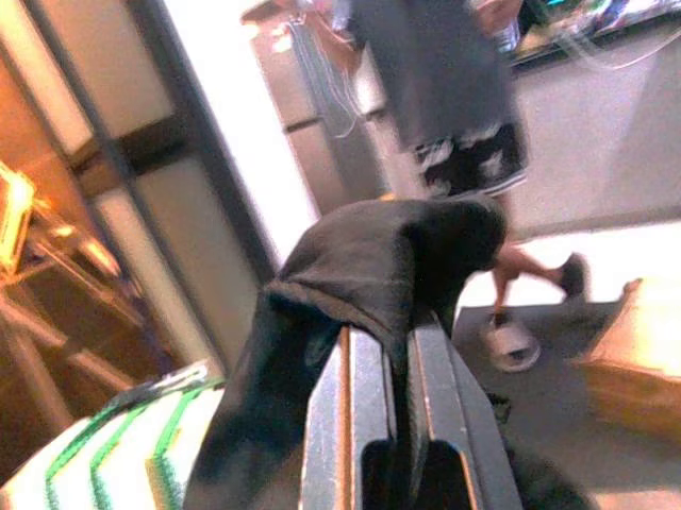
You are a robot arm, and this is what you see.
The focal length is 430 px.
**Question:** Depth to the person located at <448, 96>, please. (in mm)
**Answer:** 955 mm.

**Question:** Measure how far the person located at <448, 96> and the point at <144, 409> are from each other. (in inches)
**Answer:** 34.5 in.

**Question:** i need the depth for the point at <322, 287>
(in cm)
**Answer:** 10.0 cm.

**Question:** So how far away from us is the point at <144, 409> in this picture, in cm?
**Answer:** 31.5 cm.

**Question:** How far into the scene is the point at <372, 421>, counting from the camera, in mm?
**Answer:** 68 mm.

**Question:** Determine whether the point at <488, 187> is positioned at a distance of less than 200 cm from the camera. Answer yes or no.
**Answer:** Yes.

